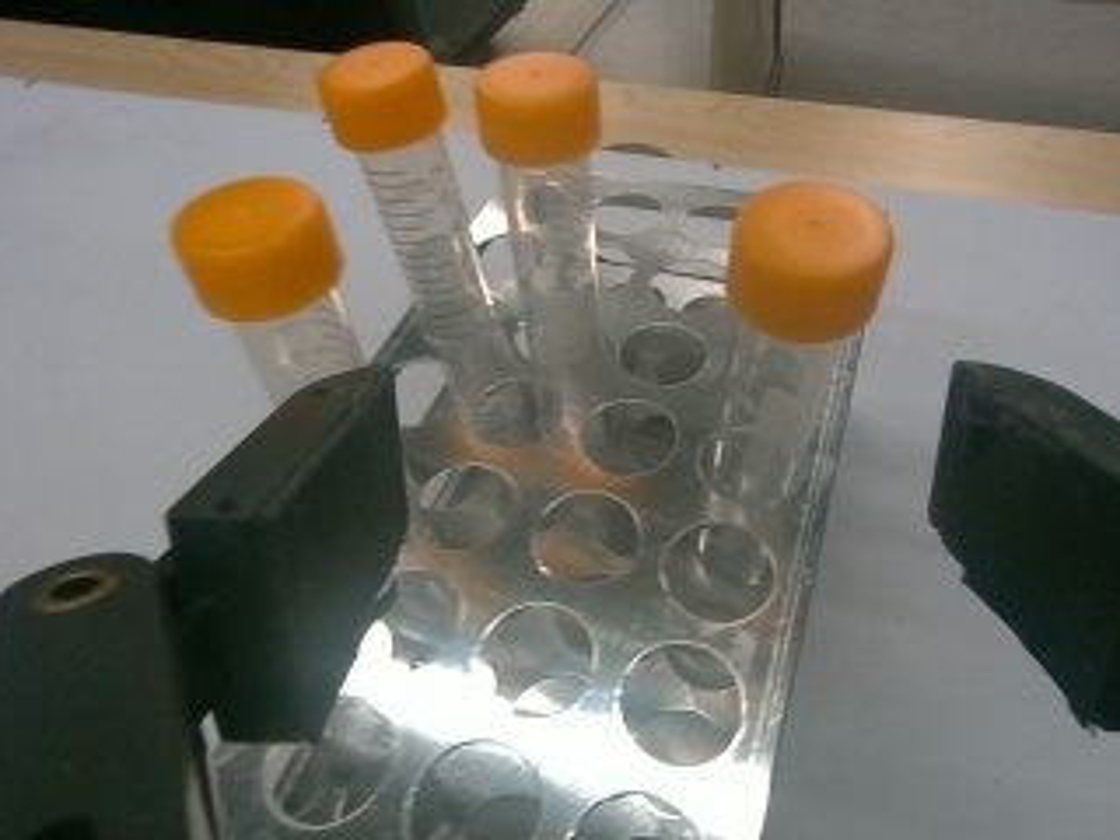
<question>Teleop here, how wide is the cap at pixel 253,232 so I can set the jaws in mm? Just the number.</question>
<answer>19</answer>
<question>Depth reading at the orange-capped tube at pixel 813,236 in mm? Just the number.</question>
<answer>98</answer>
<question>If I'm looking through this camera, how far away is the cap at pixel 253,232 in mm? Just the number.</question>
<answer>102</answer>
